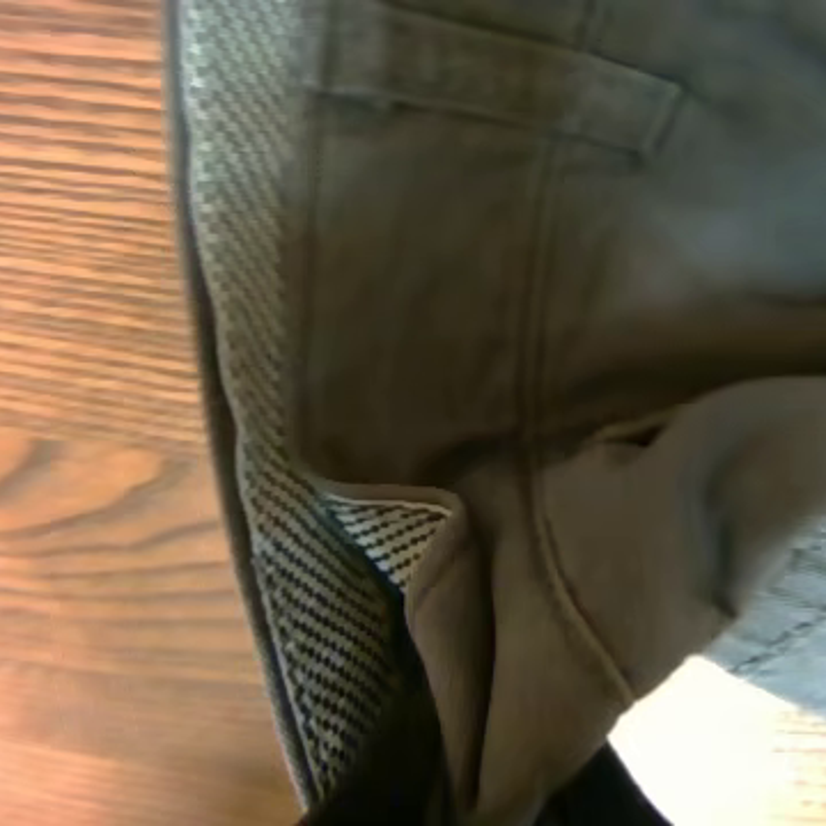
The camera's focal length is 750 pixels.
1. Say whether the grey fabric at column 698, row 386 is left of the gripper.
No.
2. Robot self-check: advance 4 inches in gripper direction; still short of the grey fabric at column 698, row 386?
No.
